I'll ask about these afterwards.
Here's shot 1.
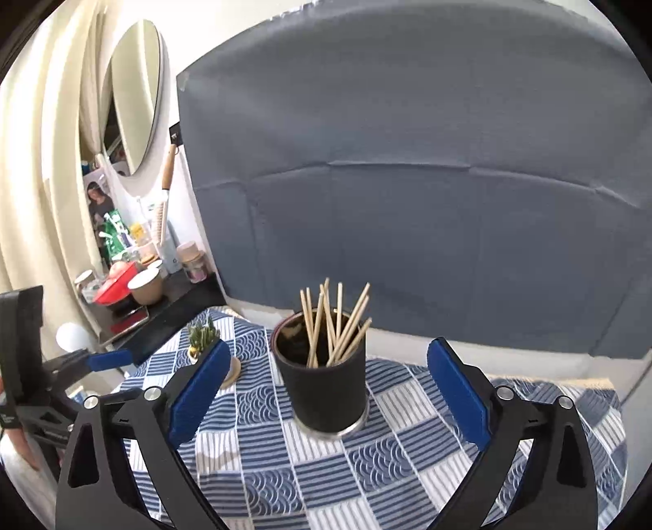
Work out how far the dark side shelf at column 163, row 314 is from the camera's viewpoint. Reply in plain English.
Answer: I'd estimate 513 millimetres.
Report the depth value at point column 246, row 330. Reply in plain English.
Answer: Roughly 520 millimetres from the viewpoint.
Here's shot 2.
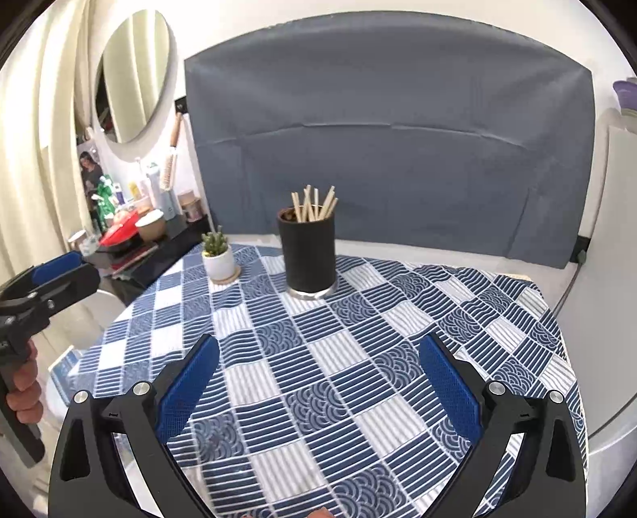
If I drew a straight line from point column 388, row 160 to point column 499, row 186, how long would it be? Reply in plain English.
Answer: Roughly 287 millimetres.
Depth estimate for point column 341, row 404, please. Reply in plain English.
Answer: It's 301 millimetres away.
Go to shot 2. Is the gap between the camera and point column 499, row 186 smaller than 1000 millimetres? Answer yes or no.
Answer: yes
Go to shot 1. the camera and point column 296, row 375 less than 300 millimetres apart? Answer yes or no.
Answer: yes
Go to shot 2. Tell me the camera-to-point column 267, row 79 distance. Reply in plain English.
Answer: It's roughly 501 millimetres from the lens.
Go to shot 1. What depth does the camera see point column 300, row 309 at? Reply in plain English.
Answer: Approximately 555 millimetres.
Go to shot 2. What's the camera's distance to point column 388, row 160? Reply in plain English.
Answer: Maybe 534 millimetres.
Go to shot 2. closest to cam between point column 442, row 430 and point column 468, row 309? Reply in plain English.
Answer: Point column 442, row 430 is in front.
